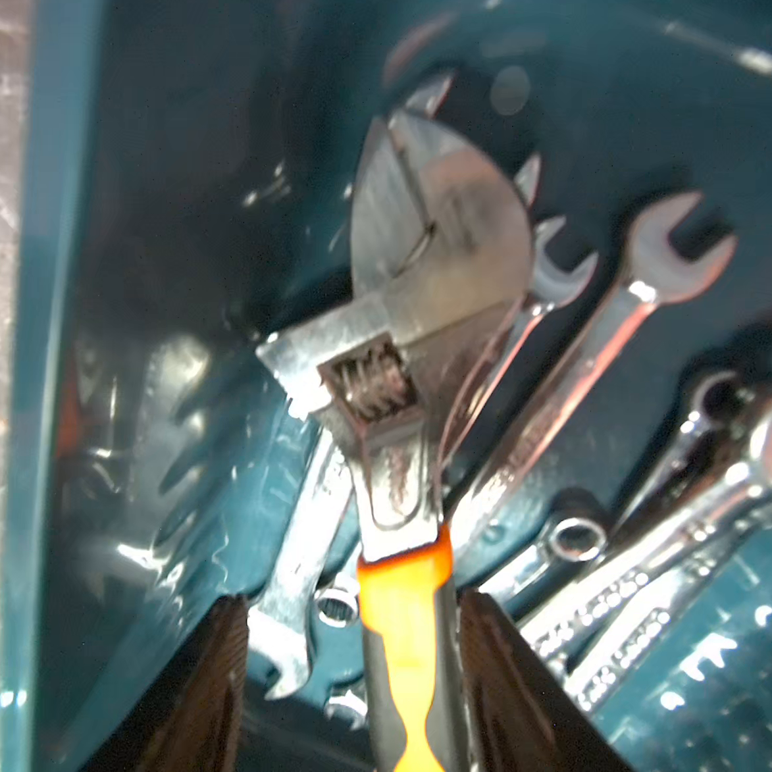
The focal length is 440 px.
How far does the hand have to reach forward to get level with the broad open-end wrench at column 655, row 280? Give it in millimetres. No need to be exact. ~26 mm
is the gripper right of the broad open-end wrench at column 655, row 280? nope
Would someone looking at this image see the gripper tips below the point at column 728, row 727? nope
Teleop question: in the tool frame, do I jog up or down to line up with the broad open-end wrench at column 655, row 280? up
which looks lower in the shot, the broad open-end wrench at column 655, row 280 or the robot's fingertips the robot's fingertips
